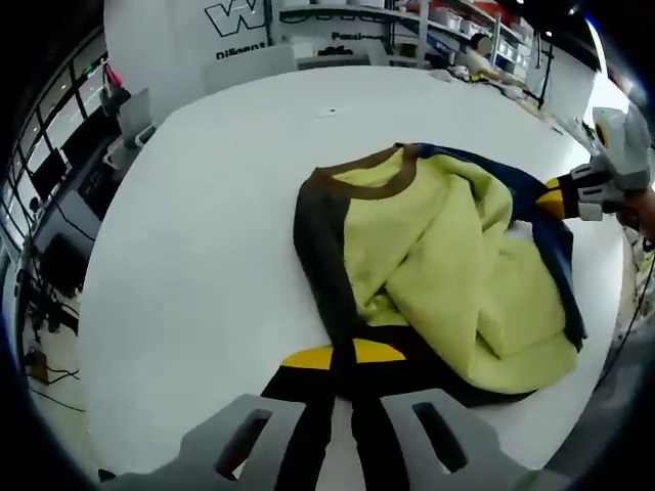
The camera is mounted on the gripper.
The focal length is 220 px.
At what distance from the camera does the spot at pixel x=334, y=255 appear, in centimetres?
Looks like 13.9 centimetres.

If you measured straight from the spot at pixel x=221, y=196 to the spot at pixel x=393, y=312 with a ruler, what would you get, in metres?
My estimate is 0.212 metres.

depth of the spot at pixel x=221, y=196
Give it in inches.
The camera is 8.7 inches from the spot at pixel x=221, y=196.

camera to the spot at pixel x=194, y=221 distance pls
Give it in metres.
Maybe 0.201 metres.

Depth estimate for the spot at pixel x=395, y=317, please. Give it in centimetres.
The spot at pixel x=395, y=317 sits about 12.5 centimetres away.

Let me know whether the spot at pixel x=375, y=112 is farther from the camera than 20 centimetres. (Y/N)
Y

